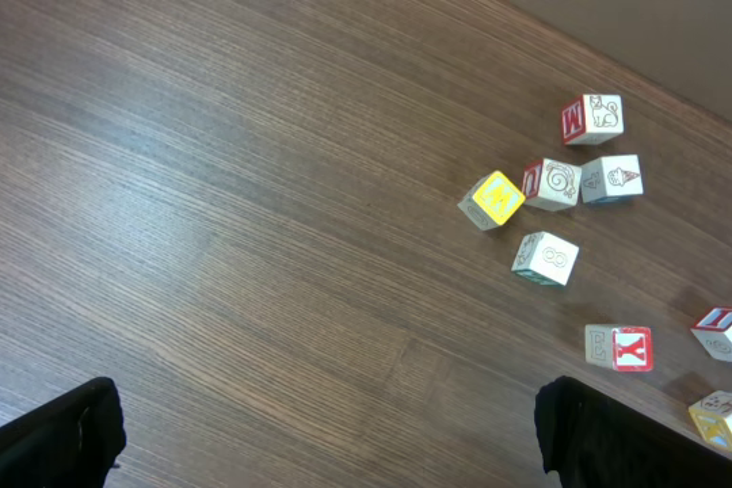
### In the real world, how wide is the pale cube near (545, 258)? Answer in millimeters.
37 mm

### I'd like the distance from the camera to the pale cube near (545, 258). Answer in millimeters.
312 mm

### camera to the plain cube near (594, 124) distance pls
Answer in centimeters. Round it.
33 cm

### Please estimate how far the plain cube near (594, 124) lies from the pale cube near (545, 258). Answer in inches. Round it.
4 in

